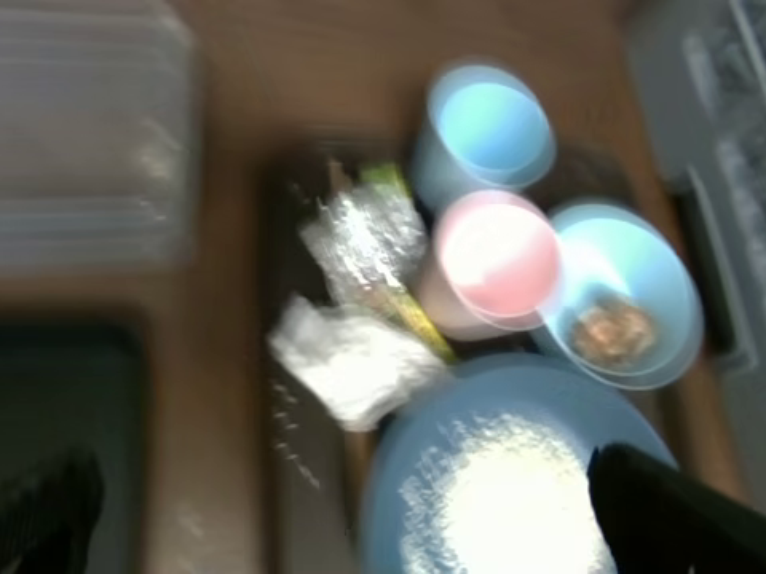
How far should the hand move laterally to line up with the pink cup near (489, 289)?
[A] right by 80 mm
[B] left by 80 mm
[A]
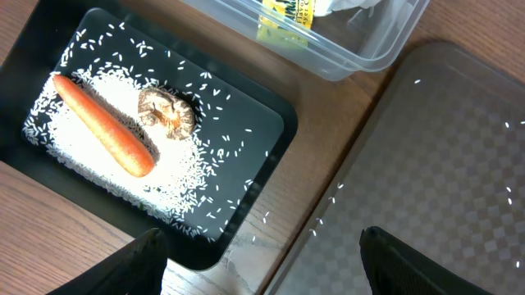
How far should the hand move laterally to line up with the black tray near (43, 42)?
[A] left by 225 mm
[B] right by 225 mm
[A]
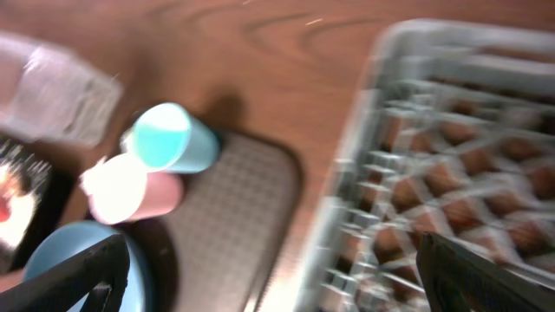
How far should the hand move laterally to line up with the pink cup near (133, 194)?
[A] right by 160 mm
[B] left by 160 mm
[B]
